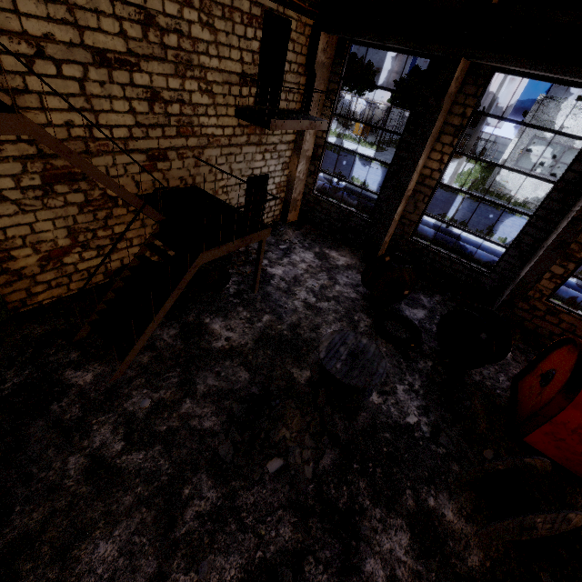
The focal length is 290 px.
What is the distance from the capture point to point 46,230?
6219 mm

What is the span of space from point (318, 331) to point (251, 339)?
6.21ft

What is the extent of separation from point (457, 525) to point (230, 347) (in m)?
5.42

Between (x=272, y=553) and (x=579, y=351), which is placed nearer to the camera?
(x=272, y=553)

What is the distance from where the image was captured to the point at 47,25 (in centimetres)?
477

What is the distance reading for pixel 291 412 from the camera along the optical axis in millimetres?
5766

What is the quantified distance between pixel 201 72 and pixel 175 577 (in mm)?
9701

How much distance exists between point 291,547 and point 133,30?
9480 millimetres

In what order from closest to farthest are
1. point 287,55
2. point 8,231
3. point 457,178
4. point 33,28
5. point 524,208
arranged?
1. point 33,28
2. point 8,231
3. point 287,55
4. point 524,208
5. point 457,178

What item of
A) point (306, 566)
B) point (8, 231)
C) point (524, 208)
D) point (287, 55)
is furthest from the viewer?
point (524, 208)

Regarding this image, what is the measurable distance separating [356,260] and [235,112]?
6531 millimetres

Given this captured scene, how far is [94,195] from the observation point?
6.59 meters

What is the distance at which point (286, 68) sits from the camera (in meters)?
9.10

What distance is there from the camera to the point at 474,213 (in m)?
21.6

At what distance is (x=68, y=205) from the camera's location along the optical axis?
6297 mm

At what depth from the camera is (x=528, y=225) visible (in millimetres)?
8531

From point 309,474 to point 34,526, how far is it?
3.99 metres

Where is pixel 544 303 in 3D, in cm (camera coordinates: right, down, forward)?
(788, 38, 905)

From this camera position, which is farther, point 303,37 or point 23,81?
point 303,37

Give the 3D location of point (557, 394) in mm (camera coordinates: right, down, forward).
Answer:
(5202, 2012, 5672)

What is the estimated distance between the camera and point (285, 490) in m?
4.86

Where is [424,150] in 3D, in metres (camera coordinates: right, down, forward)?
(4.00, -4.21, 8.73)

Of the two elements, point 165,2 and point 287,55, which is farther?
point 287,55
